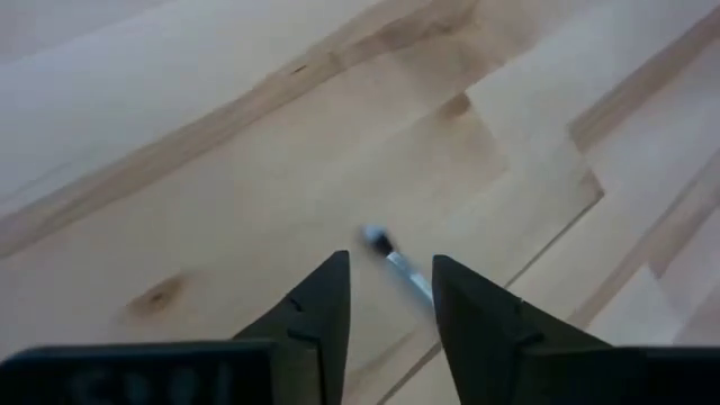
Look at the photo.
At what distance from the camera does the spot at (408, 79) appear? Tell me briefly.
Estimated at 16.5 centimetres.
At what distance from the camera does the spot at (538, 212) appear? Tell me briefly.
Estimated at 17.9 centimetres.
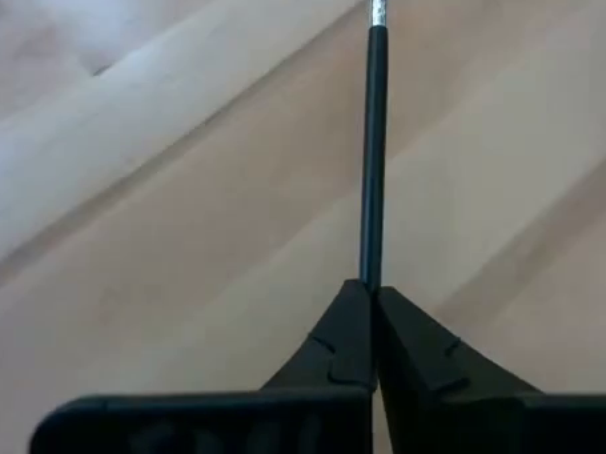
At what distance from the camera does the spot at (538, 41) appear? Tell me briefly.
Estimated at 14.2 centimetres.
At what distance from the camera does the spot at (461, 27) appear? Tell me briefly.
Estimated at 14.6 centimetres.
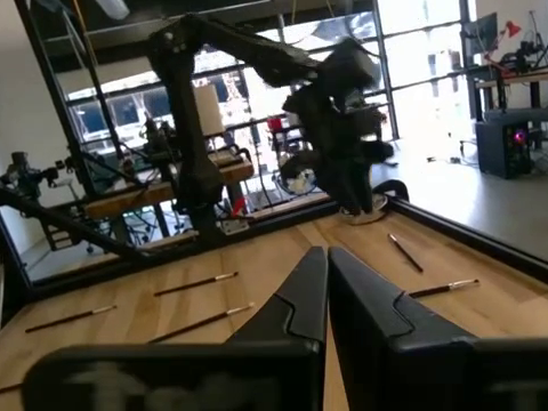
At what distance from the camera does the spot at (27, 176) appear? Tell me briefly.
Estimated at 179.9 centimetres.
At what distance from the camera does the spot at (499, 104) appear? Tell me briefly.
Estimated at 334.2 centimetres.
